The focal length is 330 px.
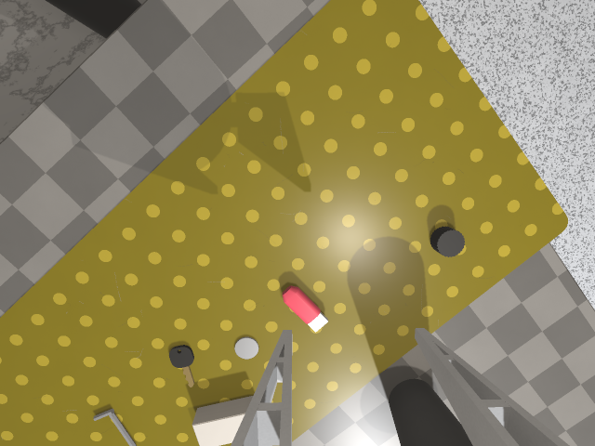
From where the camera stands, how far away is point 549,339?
33.5 centimetres

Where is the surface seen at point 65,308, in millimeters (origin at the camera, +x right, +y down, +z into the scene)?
(-214, 79, 302)

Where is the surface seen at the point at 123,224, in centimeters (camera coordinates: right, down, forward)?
(-15.3, 0.1, 28.8)

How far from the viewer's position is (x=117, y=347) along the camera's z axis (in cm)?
31.3

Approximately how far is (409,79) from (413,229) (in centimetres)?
12.9

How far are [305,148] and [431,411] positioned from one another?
257 mm

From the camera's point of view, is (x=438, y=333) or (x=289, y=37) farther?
(x=438, y=333)

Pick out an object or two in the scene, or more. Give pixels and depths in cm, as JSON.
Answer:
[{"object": "coin", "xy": [246, 347], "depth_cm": 31.8}, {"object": "plug", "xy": [304, 308], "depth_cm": 30.0}, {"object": "cup", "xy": [424, 416], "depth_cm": 28.6}, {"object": "cap", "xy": [447, 242], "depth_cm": 29.0}, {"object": "block", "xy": [219, 422], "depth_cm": 31.1}, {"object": "hex key", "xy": [117, 425], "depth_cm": 32.7}]

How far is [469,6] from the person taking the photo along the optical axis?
3.240ft

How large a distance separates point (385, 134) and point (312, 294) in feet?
0.522

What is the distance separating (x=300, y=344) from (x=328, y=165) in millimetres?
175

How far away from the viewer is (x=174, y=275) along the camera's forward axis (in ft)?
0.985

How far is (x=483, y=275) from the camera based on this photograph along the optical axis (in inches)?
12.40

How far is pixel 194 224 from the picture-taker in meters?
0.291

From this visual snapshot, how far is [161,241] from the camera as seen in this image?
293 mm

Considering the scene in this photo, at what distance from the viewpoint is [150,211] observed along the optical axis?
286 millimetres

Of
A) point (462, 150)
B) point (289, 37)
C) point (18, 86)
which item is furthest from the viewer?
point (18, 86)

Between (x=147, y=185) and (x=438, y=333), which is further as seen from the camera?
(x=438, y=333)
